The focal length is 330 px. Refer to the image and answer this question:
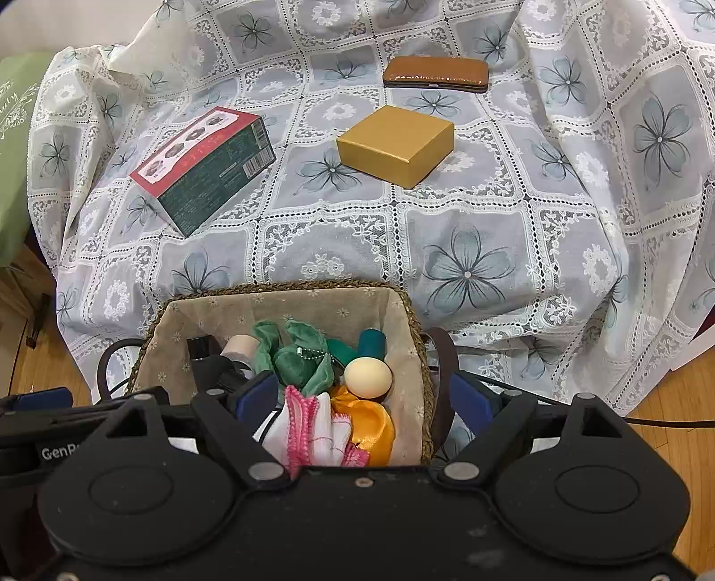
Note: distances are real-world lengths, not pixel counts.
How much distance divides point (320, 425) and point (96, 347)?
0.365 m

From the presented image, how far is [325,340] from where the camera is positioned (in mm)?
263

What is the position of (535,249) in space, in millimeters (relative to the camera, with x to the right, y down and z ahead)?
(136, -35, 244)

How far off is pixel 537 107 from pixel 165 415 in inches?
18.66

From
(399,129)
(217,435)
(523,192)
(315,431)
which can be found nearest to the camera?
(217,435)

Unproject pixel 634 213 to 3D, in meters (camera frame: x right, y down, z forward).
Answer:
(0.253, -0.075, 0.233)

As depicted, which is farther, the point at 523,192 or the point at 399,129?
the point at 399,129

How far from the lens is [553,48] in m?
0.287

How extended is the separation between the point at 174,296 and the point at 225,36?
43.6 centimetres

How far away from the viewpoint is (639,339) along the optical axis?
0.220 metres

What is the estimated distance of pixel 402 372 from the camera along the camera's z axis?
236mm

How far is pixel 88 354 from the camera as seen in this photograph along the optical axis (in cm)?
33.1

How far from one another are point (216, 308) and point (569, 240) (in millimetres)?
313

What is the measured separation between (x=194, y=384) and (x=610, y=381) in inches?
16.32

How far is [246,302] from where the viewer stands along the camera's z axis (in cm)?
27.7

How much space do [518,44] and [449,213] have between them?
32.2cm

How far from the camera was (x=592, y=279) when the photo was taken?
22.8 cm

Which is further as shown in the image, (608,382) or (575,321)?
(608,382)

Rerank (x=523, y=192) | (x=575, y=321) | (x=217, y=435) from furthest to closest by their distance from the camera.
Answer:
(x=523, y=192) → (x=575, y=321) → (x=217, y=435)

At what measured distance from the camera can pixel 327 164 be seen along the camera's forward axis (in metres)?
0.323

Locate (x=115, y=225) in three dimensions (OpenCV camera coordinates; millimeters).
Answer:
(-325, -87, 338)

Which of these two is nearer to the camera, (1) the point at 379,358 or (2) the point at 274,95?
(1) the point at 379,358

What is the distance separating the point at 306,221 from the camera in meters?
0.280
